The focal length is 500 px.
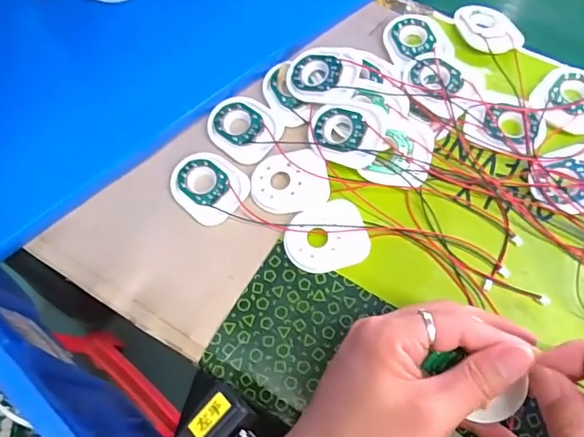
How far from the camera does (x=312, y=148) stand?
372mm

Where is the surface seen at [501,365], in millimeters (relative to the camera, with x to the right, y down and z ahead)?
(106, 74, 252)

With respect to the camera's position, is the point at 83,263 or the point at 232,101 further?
the point at 232,101

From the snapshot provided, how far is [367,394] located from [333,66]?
0.800 feet

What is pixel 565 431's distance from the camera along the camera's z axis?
0.231 m

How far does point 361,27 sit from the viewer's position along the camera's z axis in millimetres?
418

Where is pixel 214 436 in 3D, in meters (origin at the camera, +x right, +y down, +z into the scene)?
(-0.041, 0.116, 0.263)

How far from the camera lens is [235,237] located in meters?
0.359

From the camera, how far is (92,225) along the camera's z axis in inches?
14.35

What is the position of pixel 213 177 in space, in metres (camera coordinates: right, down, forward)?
(-0.059, -0.031, 0.375)

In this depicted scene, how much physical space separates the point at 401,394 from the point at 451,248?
0.437ft

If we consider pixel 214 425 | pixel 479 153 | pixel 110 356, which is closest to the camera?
pixel 214 425

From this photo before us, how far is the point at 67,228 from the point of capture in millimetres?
369

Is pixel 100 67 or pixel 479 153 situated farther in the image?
pixel 100 67

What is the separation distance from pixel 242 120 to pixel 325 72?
0.250ft

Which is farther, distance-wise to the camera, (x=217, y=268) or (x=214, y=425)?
(x=217, y=268)

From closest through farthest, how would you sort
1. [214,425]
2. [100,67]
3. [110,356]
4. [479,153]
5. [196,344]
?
[214,425] < [196,344] < [479,153] < [100,67] < [110,356]

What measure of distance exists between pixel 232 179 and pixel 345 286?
11.6cm

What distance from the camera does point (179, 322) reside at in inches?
13.34

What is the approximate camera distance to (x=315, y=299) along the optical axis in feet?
1.117

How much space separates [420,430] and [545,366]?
0.236 ft

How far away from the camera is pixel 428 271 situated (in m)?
0.343

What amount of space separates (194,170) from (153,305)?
0.105 m
